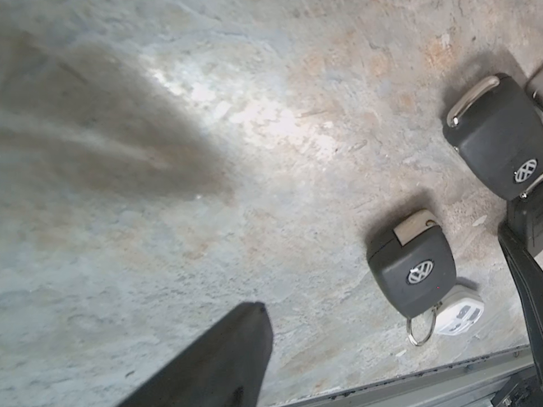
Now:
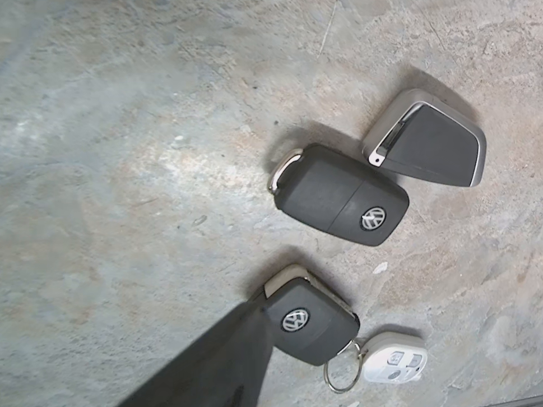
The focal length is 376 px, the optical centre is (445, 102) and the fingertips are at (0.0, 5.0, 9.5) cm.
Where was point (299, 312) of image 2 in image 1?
[426, 264]
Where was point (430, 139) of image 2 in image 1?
out of view
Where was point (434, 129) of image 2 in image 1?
out of view
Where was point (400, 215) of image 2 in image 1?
[542, 170]
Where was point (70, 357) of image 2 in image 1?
[169, 298]
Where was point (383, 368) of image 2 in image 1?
[451, 321]
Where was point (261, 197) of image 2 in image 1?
[424, 128]
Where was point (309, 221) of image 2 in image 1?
[473, 165]
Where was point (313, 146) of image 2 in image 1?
[504, 77]
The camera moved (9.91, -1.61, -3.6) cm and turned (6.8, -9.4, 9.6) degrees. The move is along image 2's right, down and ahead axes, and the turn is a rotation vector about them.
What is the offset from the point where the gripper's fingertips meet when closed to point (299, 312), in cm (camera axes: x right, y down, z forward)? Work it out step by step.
In image 1: (426, 264)
Lens distortion: small
Corrected for the turn = (426, 264) rotated by (-6.8, 9.4, -9.6) degrees = (522, 318)
Disparity in x = 522 - 299 = 223 px
Pixels from centre = 522 - 445 = 77 px
Depth = (focal length * move right - pixels from centre * move ahead) / disparity = (376 * 9.91 - 77 * (-3.6)) / 223 = (3726.16 - (-277.2)) / 223 = 4003.36 / 223 = 18.0 cm
Right of the camera ≈ -6.9 cm
Down from the camera ≈ 9.4 cm
From the fingertips = (right, down, depth) - fingertips = (-6.9, 9.4, 18.0) - (0.0, 5.0, 9.5) = (-6.9, 4.4, 8.5) cm
Between the fingers? no
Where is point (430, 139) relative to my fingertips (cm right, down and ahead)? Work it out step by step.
In image 1: out of view, so can't triangulate
Depth by eye ≈ 18.5 cm
Right of the camera = (x - centre x) * depth / focal length = (430 - 445) * 18.5 / 376 = -0.7 cm
Down from the camera = (y - centre y) * depth / focal length = (139 - 102) * 18.5 / 376 = 1.8 cm
From the fingertips = (right, down, depth) - fingertips = (-0.7, 1.8, 18.5) - (0.0, 5.0, 9.5) = (-0.7, -3.2, 9.0) cm
Between the fingers? no
